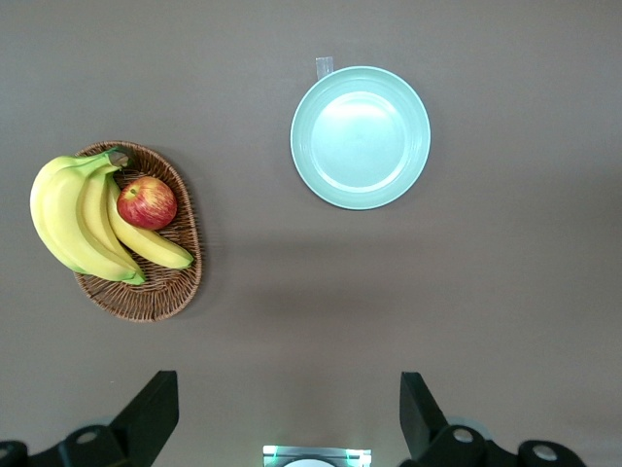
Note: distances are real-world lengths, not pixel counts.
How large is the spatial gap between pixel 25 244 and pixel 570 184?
858 mm

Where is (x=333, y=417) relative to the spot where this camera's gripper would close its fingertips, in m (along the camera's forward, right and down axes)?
(0.495, 0.045, 0.254)

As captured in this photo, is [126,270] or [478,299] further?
[478,299]

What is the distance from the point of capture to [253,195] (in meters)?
0.577

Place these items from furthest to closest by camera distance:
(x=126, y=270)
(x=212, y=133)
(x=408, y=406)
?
(x=212, y=133), (x=126, y=270), (x=408, y=406)

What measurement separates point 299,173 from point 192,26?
0.835 feet

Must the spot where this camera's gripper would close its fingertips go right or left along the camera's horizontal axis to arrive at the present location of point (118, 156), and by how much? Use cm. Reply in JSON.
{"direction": "left", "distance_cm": 24.6}

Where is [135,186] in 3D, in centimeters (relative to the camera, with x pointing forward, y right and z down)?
(51.4, -24.5, -7.0)

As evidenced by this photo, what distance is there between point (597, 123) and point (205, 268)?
0.626 m

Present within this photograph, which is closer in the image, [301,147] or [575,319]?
[301,147]

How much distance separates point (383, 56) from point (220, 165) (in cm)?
28.4

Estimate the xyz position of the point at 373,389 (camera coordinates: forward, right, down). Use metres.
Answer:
(0.645, 0.102, 0.261)

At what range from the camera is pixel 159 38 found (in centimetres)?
53.0

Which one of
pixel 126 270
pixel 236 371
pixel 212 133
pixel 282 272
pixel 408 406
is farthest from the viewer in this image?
pixel 236 371

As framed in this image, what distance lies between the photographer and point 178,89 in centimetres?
54.5

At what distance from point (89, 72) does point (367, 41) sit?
403mm

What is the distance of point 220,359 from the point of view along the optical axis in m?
0.639

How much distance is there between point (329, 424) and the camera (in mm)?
662

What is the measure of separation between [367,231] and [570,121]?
0.333 metres

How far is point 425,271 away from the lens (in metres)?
0.597

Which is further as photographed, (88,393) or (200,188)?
(88,393)

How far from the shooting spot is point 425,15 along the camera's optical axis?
1.694 feet

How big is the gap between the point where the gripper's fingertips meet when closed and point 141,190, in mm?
430

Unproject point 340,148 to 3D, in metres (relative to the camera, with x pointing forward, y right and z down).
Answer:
(0.551, 0.039, -0.131)

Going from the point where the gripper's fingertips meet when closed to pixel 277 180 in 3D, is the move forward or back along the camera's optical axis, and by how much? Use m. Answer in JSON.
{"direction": "forward", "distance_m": 0.407}

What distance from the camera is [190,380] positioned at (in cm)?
65.0

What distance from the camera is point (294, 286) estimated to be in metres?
0.608
